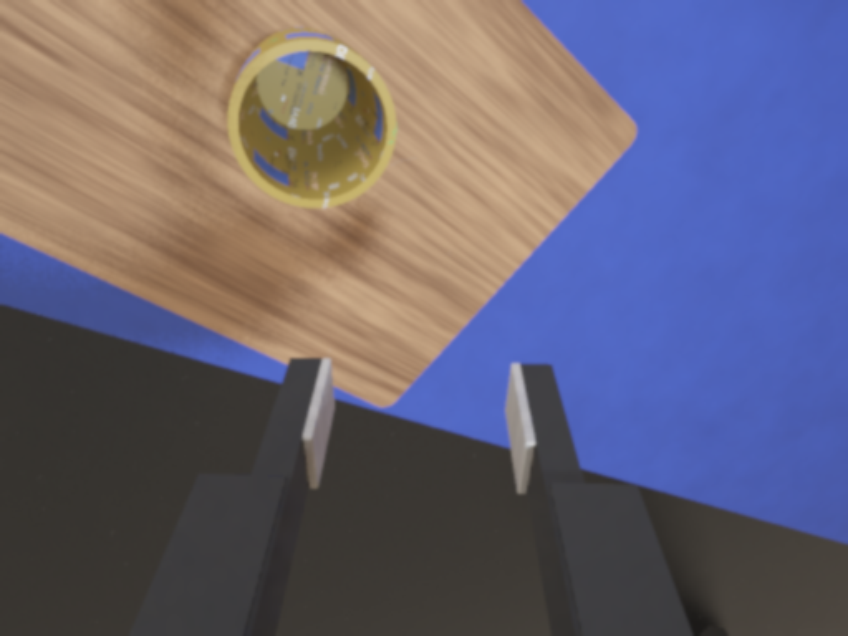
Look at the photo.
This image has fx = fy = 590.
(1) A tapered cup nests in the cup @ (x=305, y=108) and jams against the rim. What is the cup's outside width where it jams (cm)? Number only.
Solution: 6.6
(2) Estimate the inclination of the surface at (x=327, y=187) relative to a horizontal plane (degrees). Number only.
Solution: 88
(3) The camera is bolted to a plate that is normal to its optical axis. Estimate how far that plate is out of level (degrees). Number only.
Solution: 36
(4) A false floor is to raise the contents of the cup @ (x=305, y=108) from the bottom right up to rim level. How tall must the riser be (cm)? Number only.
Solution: 9.0
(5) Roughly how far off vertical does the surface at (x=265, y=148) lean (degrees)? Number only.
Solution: 5
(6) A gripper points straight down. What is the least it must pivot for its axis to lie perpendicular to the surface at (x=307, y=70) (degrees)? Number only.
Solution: 0
